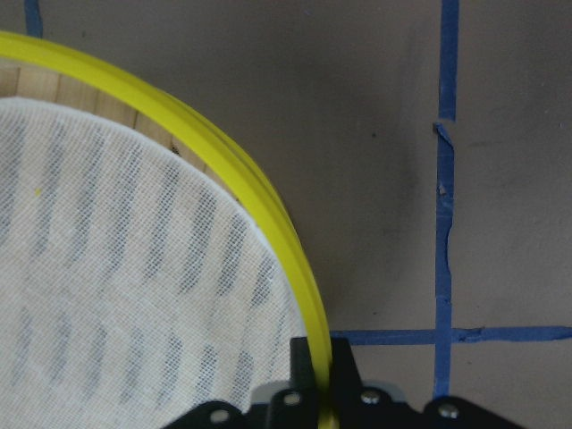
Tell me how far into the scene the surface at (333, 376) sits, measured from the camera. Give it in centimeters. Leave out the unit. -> 13.0
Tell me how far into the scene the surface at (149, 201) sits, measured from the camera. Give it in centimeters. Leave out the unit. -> 15.5
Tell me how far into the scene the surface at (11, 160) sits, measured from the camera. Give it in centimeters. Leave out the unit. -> 15.2
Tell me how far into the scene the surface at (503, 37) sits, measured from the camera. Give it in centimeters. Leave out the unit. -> 23.7
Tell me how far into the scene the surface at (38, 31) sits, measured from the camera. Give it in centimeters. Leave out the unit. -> 24.3
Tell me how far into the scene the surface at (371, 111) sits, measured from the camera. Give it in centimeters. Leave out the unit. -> 24.4
